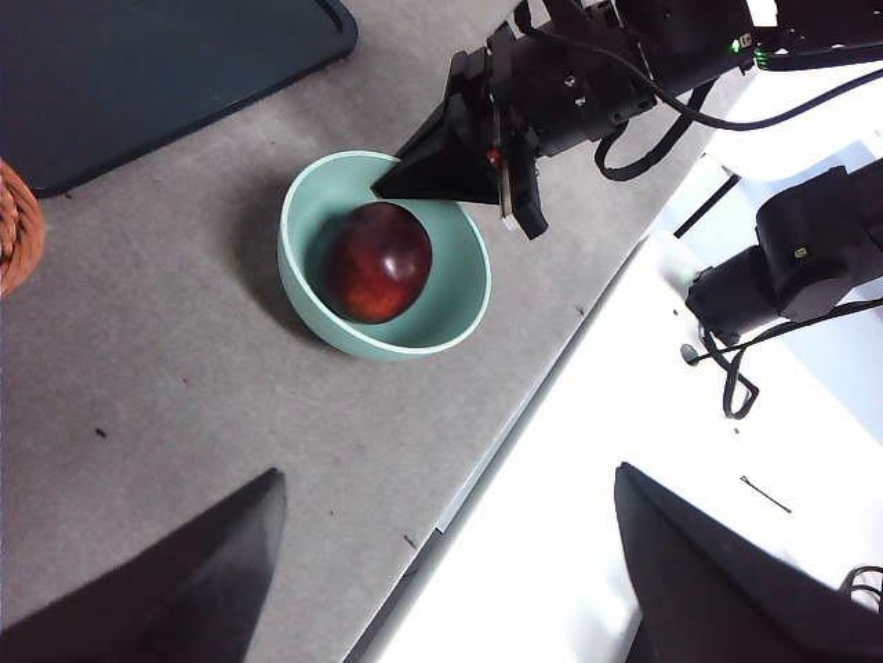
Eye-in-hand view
Q1. how do i move the hand so it points straight at the wicker basket at <22, 227>, left/right and up/down
A1. 165 millimeters to the left, then 24 millimeters up.

Q2. Along the direction of approach, how far does the wicker basket at <22, 227> lie ahead of the tips?
A2. 134 millimeters.

